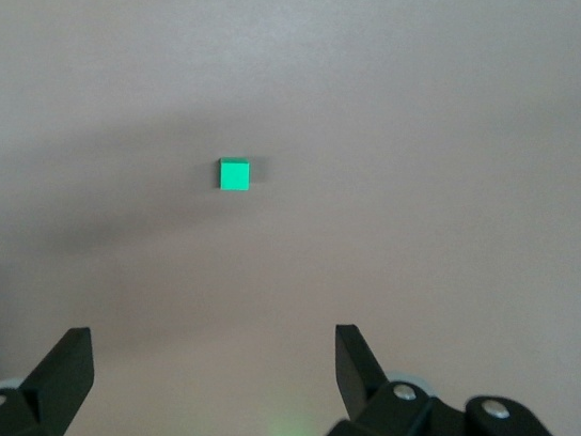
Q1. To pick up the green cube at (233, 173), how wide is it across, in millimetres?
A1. 38 millimetres or so.

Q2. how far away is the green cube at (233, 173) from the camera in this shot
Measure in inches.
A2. Depth: 20.7 inches.

